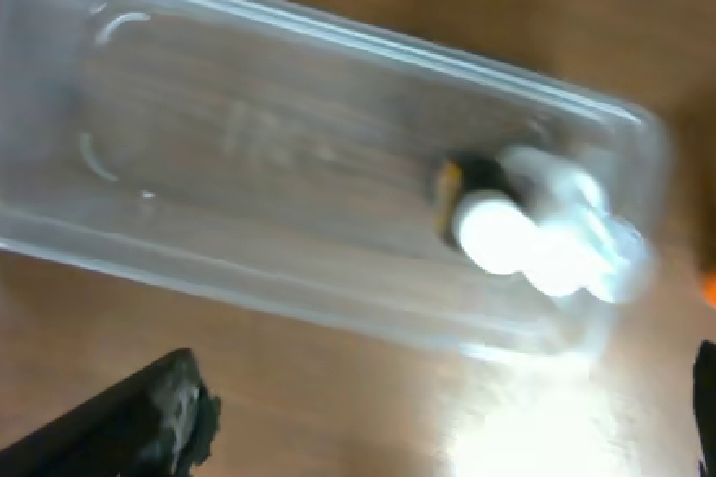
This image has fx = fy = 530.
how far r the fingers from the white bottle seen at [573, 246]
144 mm
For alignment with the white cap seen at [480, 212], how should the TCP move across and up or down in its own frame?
right: 21 mm; down: 30 mm
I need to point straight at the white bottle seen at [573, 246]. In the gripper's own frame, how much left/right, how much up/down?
right: 61 mm; down: 45 mm
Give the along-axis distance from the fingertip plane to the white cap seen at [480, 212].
123 mm
